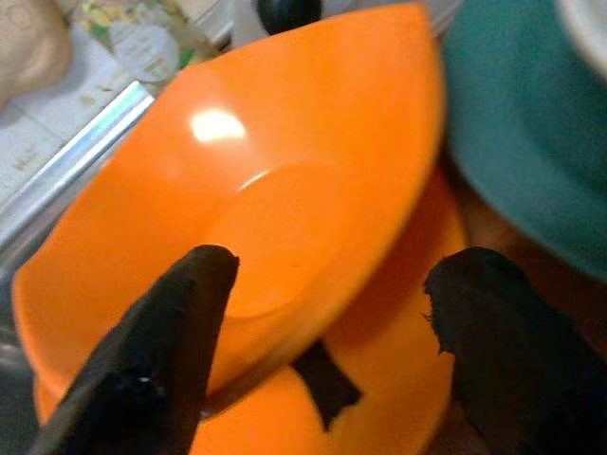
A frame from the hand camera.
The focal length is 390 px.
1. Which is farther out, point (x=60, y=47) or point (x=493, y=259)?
Point (x=60, y=47), I'd say.
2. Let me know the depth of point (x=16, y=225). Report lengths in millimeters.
That's 477mm.
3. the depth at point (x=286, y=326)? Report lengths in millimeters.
I'd say 94mm.
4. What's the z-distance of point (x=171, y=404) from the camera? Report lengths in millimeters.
Somewhere near 62mm.
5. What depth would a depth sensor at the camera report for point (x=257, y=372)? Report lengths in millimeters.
89mm, roughly.
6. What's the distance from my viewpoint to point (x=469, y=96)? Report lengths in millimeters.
That's 148mm.
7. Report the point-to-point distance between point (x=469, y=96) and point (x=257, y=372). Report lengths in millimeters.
128mm or so.
